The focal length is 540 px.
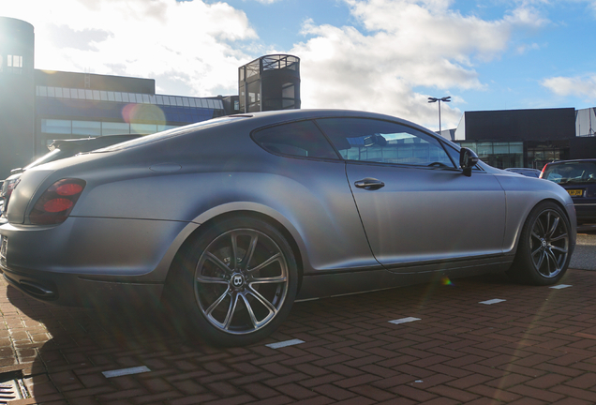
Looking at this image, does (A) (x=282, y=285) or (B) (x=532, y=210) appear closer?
(A) (x=282, y=285)

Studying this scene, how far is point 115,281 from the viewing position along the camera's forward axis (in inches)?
115

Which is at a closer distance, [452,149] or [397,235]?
[397,235]

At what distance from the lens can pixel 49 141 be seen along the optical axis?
5191 cm

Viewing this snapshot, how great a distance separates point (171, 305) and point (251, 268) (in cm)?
53

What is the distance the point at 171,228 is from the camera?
3004 millimetres

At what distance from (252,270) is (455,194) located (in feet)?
6.19

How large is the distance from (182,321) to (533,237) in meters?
3.48

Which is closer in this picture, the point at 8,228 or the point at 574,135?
the point at 8,228

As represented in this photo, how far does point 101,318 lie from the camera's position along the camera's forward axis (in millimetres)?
3936

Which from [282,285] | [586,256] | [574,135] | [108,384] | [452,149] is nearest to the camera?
[108,384]

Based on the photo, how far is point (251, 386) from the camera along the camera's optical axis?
2658 millimetres

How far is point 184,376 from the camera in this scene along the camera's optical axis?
281 centimetres

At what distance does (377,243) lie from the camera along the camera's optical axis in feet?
12.4

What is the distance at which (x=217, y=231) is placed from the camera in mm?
3141

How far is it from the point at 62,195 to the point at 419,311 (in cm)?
271

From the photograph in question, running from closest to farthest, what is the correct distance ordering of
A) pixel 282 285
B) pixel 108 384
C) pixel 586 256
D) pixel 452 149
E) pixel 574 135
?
pixel 108 384
pixel 282 285
pixel 452 149
pixel 586 256
pixel 574 135

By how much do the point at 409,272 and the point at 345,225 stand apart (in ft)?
2.47

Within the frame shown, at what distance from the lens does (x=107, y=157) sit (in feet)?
10.1

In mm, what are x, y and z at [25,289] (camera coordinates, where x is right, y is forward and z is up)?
(-1547, 3078, -493)

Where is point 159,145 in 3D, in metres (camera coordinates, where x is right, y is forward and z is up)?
(-0.83, 3.23, 0.34)

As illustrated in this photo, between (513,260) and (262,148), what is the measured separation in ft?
8.94

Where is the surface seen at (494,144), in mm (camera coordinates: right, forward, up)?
(19054, 52562, 5594)
